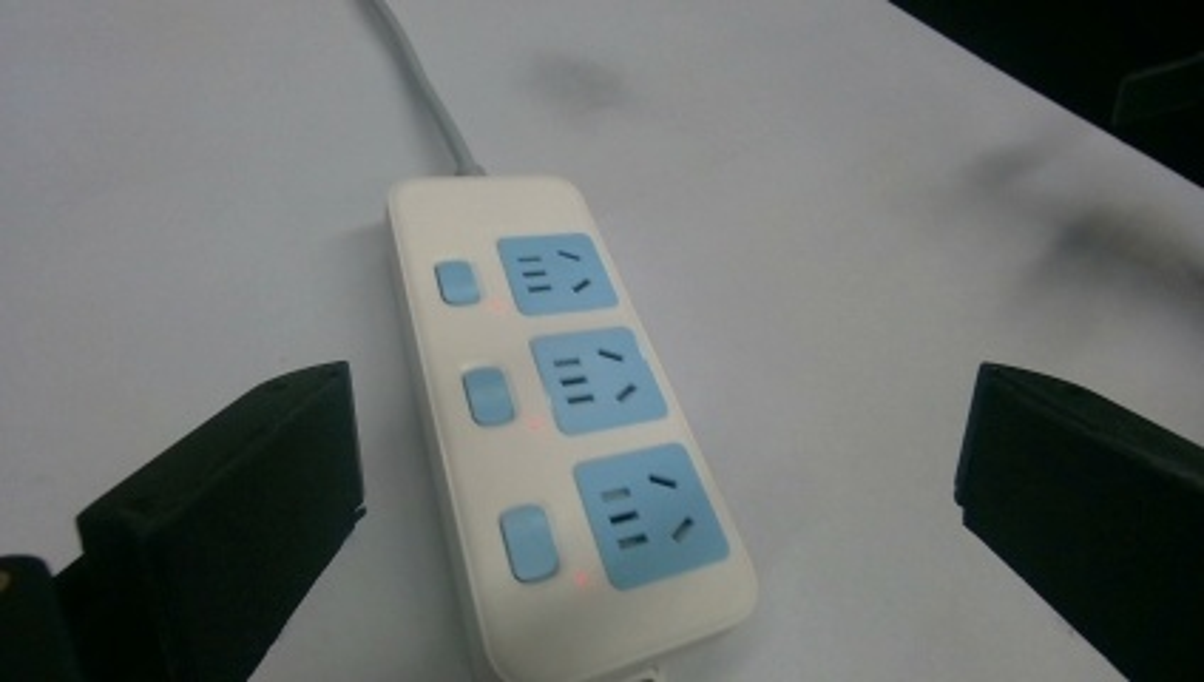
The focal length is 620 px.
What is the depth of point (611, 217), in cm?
27.5
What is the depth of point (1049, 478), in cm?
7.4
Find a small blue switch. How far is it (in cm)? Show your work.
Location: (529, 541)
Opposite edges: (519, 506), (538, 578)
Span in pixels = √((538 − 519)² + (578 − 506)²) = 74 px
Physical span ≈ 1.8 cm
Depth = focal length × physical span / span in pixels = 620 × 1.8 / 74 = 15.1 cm
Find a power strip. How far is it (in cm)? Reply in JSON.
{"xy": [600, 558], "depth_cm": 15.2}
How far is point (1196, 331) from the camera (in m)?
0.338
